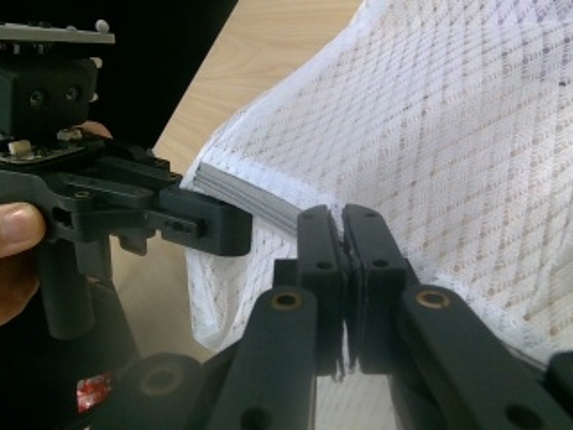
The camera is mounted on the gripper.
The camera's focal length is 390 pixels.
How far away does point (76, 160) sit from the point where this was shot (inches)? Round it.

~6 in

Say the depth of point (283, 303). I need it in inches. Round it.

~3 in

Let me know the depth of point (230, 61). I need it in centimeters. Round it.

~40 cm

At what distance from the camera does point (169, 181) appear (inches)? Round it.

~6 in

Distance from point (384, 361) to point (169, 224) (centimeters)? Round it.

~8 cm

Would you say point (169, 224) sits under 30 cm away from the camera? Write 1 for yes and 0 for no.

1

